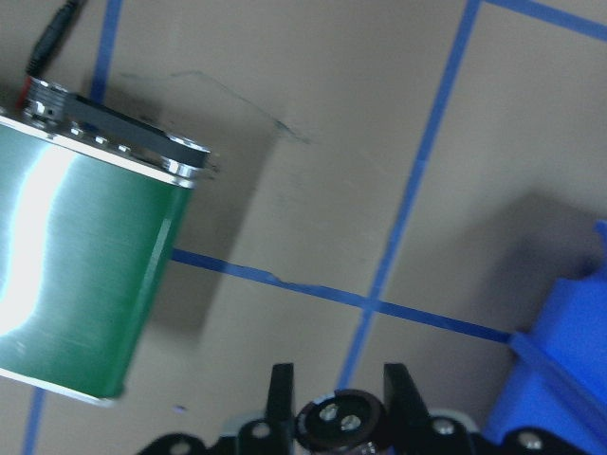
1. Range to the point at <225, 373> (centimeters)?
36.2 cm
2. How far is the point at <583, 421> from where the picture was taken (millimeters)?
280 mm
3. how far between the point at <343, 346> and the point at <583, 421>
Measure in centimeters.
17.0 cm
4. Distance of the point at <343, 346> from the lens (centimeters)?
36.0 cm
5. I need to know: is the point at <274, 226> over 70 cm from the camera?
no
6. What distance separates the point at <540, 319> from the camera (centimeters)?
35.8 cm
